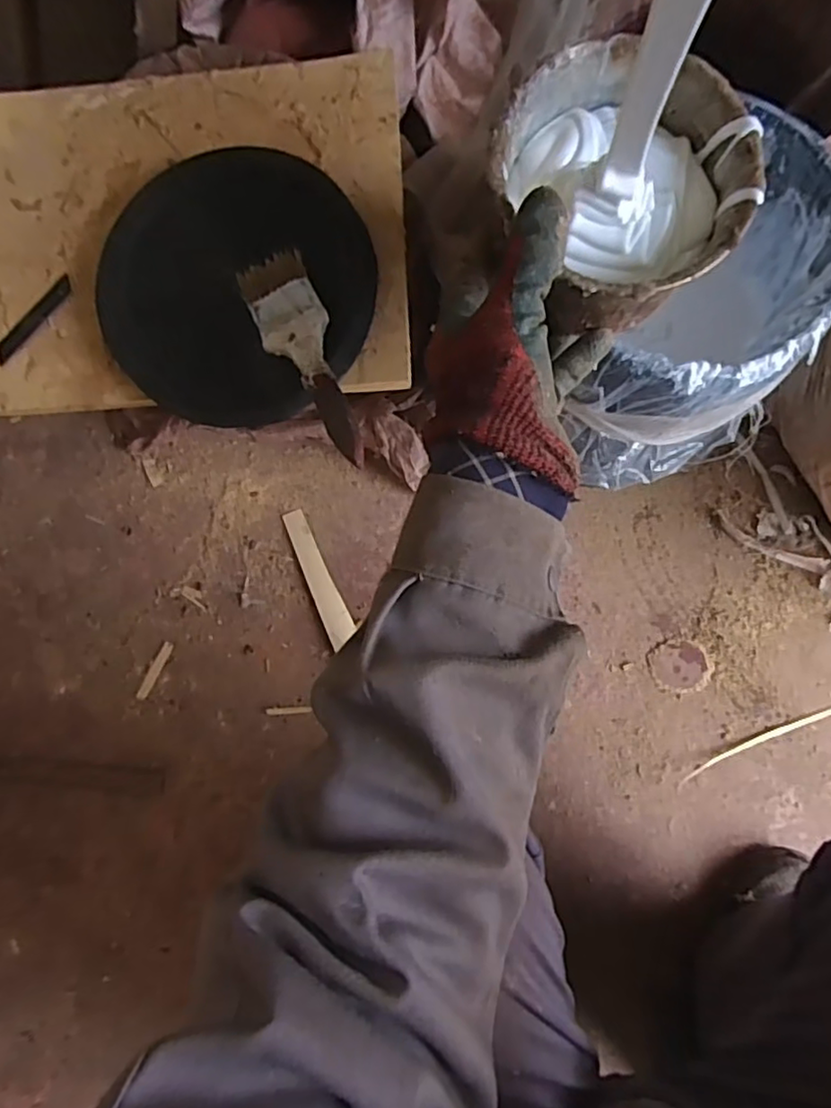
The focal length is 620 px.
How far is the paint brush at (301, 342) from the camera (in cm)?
44.8
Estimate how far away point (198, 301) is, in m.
0.456
